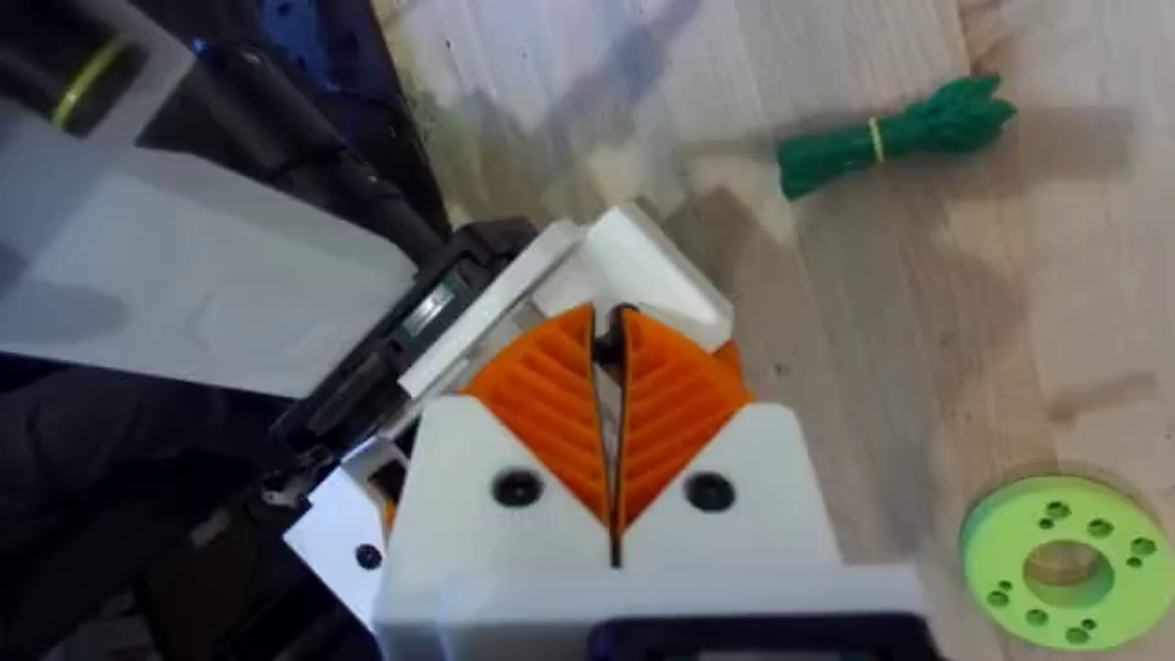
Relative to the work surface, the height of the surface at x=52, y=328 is 271 mm.
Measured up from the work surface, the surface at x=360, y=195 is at 178 mm.
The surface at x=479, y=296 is 195 mm above the work surface.
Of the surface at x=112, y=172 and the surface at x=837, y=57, the surface at x=112, y=172 is higher.
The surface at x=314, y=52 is 15 mm above the work surface.
